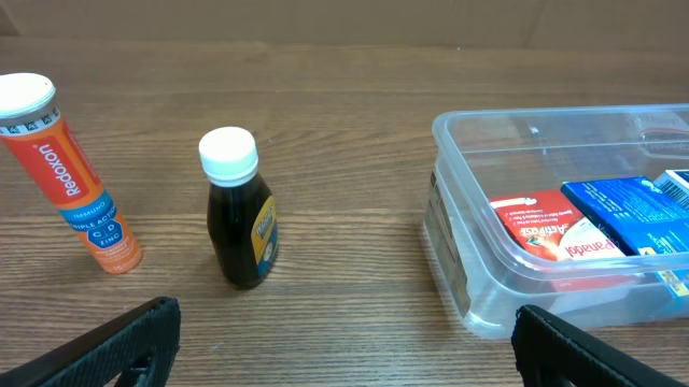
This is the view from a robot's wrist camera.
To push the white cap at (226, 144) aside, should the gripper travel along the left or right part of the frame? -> Left.
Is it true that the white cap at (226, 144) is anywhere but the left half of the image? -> No.
